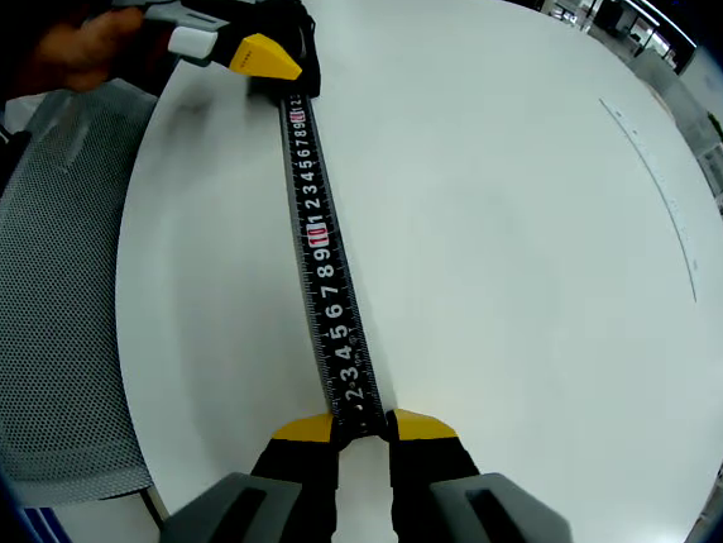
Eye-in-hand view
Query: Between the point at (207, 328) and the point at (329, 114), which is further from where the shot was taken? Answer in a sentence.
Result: Between the point at (207, 328) and the point at (329, 114), the one that lies farther from the camera is the point at (329, 114).
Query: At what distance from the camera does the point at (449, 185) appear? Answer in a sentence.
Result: The picture puts the point at (449, 185) at a depth of 155 mm.
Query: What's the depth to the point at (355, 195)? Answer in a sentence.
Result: The depth at the point at (355, 195) is 155 mm.
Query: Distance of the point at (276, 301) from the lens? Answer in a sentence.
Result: The range from the camera to the point at (276, 301) is 139 mm.
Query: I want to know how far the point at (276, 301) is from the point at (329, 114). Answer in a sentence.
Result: A string stretched from the point at (276, 301) to the point at (329, 114) would measure 141 mm.
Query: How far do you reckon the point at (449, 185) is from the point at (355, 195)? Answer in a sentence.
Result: The point at (449, 185) and the point at (355, 195) sit about 59 mm from each other.
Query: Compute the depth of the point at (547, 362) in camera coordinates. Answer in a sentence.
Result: In this image, the depth of the point at (547, 362) is roughly 123 mm.
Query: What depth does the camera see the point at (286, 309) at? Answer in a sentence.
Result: The depth at the point at (286, 309) is 138 mm.
